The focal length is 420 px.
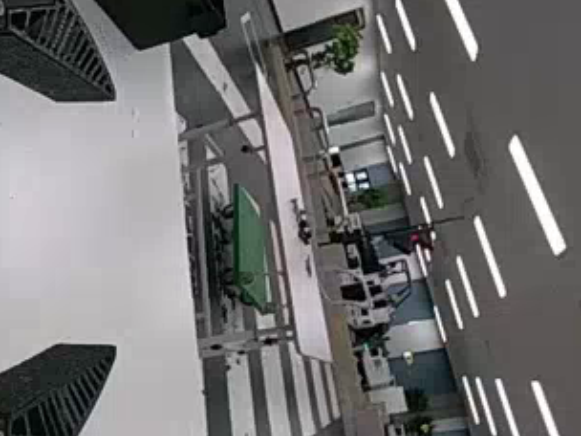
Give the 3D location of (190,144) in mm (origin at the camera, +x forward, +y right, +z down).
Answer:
(2813, -692, -505)

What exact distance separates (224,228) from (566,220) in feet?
9.97

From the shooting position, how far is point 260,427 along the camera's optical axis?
283.3cm

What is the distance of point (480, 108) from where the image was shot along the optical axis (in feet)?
17.55

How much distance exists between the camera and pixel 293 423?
3.63 meters

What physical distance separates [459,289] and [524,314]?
3.51m

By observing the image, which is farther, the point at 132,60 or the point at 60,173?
the point at 132,60

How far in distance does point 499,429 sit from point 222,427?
8051mm

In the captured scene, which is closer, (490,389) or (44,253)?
(44,253)

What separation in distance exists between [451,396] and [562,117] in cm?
1055.0

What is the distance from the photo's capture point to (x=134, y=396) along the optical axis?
1.433ft

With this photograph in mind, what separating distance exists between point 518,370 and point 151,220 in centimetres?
708.7

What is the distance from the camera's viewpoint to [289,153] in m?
2.04

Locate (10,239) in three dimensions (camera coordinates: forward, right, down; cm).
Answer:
(33.0, -23.3, 1.8)

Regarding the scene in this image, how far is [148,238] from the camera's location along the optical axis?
54.3cm

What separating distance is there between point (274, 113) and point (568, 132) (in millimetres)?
2766

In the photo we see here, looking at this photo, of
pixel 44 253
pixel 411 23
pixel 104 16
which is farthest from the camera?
pixel 411 23

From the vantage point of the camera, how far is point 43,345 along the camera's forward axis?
0.34 metres

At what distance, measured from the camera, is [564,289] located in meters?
4.17

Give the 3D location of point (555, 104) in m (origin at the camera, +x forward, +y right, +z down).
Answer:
(3.535, 2.182, -0.943)

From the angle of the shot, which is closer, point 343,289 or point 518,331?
point 518,331

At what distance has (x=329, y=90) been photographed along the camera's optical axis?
1023.7cm

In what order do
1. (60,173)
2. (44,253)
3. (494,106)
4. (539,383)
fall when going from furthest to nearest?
(539,383)
(494,106)
(60,173)
(44,253)
